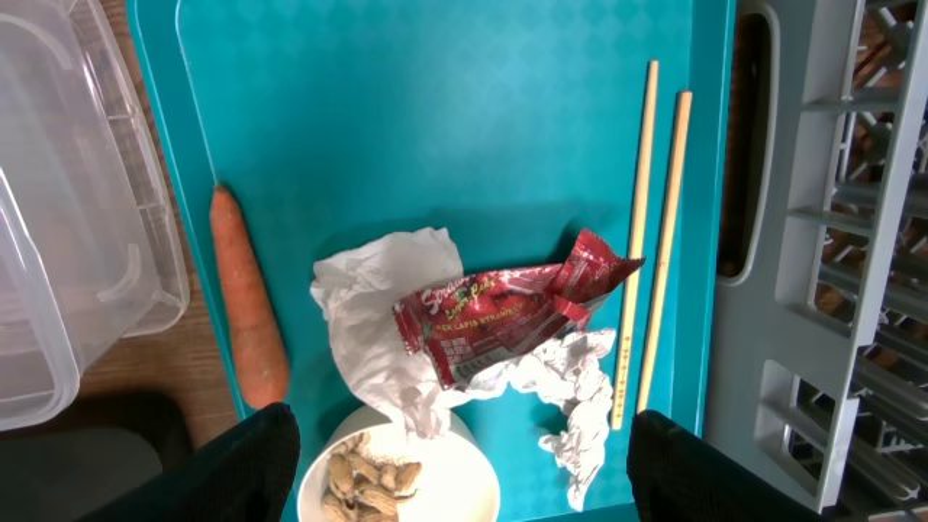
(1) If you compare how far the shiny red snack wrapper at <479, 321> and the teal tray at <384, 116> are from the gripper's fingertips, which one is farther?
Solution: teal tray
(2) If the white tissue at <371, 274> moves to the left, does it get farther from the gripper?
Solution: Yes.
(3) Must the carrot at <263, 370> travel right to line up horizontally with the gripper, which stays where it is?
Solution: Yes.
(4) Using the carrot at <263, 370> as the anchor, which vertical direction in the image is the white tissue at <371, 274>? Answer up or down.
Solution: up
(5) Does pushing the gripper 10 inches ahead make its fingertips overshoot the carrot at <263, 370>?
Solution: Yes.
